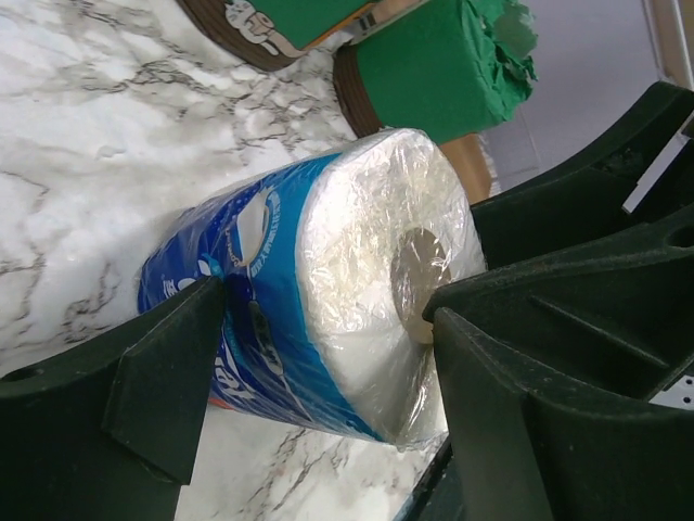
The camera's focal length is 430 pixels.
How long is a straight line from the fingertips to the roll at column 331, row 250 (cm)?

3.9

